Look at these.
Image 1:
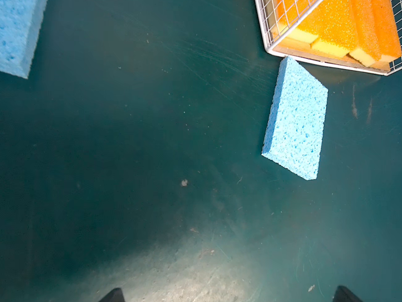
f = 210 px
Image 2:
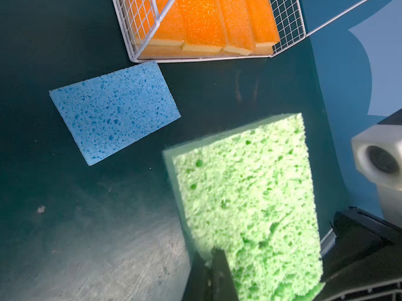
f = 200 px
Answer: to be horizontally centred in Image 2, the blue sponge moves right.
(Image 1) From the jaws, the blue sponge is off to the right as seen in the photo.
